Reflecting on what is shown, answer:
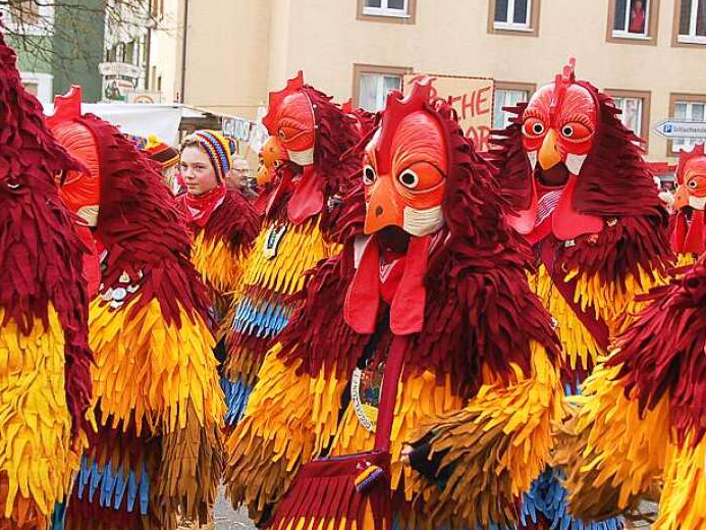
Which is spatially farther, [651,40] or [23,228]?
[651,40]

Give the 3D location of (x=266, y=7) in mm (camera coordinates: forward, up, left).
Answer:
(26388, 5792, 1951)

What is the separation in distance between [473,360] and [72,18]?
15.1 meters

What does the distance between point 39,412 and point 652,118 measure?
24932mm

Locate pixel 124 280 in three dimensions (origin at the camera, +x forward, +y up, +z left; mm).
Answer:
(4091, -55, 803)

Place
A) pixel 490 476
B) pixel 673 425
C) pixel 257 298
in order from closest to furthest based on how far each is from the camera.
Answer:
pixel 673 425 < pixel 490 476 < pixel 257 298

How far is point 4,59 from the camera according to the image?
289 cm

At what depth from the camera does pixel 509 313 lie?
3.25m

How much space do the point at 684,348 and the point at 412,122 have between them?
1.14m

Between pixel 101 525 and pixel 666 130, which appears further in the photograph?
pixel 666 130

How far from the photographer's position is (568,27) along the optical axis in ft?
84.3

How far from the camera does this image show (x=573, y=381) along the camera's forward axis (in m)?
4.86

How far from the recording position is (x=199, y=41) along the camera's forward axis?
26238 mm

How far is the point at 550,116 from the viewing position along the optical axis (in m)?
5.11

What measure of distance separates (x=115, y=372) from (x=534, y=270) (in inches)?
58.4

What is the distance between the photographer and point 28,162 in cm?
286

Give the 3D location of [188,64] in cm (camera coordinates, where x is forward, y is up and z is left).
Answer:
(2614, 448, 367)

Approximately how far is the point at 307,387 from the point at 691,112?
24694 mm

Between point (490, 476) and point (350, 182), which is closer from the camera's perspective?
point (490, 476)

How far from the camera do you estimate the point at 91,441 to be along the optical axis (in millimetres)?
3984

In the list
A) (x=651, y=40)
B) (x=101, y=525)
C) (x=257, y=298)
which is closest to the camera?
(x=101, y=525)

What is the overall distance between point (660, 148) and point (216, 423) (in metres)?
23.1

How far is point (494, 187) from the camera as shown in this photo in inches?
136
